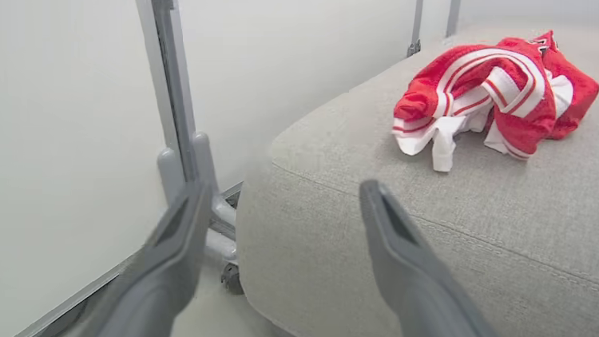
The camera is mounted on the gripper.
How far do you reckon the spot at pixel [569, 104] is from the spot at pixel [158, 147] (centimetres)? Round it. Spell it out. Sixty centimetres.
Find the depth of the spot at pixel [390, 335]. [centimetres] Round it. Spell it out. Thirty-nine centimetres.
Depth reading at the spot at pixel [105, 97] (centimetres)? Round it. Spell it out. Fifty-eight centimetres.
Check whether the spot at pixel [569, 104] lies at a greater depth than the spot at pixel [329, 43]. No.
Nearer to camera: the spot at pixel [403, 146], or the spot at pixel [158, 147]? The spot at pixel [403, 146].
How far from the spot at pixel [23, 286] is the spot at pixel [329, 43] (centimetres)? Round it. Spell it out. Eighty-six centimetres.
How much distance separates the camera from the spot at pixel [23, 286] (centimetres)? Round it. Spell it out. Fifty-five centimetres.
